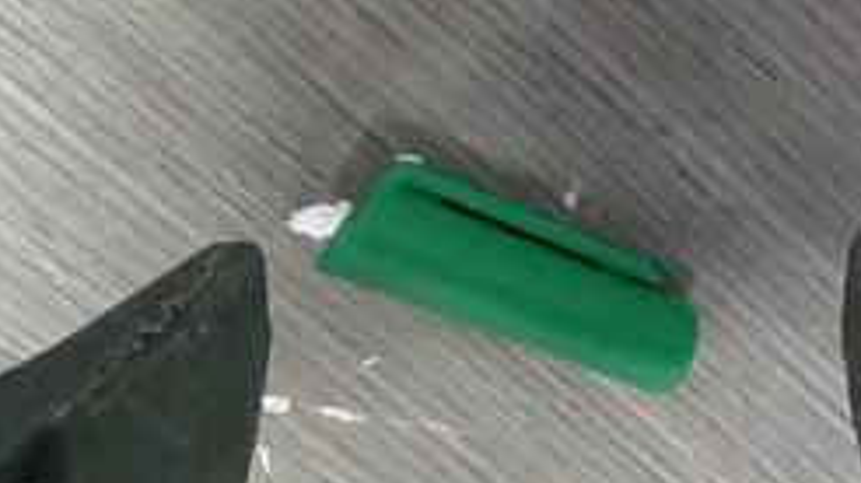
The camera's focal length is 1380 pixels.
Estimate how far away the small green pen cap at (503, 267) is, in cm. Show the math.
Real span ≈ 4.1 cm
Edges: (355, 213), (696, 338)
Span in the image = √((696 − 355)² + (338 − 213)²) = 363 px
Depth = focal length × real span ÷ span in the image = 1380 × 4.1 ÷ 363 = 15.6 cm
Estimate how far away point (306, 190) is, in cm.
15.4
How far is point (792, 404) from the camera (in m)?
0.17
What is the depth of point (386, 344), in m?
0.17
